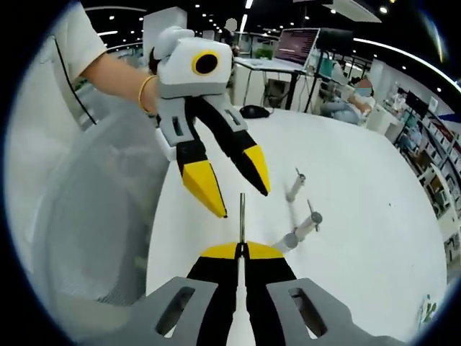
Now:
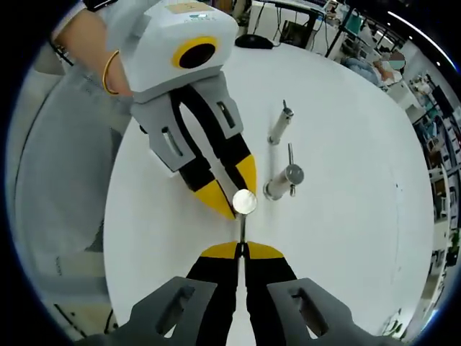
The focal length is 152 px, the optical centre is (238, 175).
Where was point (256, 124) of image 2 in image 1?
[275, 188]
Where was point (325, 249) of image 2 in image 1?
[344, 268]
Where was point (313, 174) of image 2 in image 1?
[323, 217]
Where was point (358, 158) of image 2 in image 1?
[353, 196]
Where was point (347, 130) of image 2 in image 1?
[340, 176]
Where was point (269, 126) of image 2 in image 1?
[284, 188]
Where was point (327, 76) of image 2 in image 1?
[316, 133]
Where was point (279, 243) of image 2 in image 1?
[311, 271]
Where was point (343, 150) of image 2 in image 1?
[341, 193]
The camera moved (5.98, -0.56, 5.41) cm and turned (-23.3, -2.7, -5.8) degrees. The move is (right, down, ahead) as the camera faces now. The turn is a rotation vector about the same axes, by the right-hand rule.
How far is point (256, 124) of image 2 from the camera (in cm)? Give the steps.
Same point in image 1: (275, 188)
Lens distortion: small
With the camera's turn undone = (275, 188) rotated by (23.3, 2.7, 5.8) degrees = (286, 129)
Shift in x = 286 - 256 = 30 px
Pixels from centre = 286 - 238 = 48 px
Depth = (focal length · move right - pixels from centre · move ahead) / shift = (152 · 5.98 - 48 · 5.41) / 30 = (908.96 - 259.68) / 30 = 649.28 / 30 = 21.6 cm
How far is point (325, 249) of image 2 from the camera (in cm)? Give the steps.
Same point in image 1: (344, 268)
Lens distortion: too large to triangulate
Estimated depth ≈ 16.9 cm
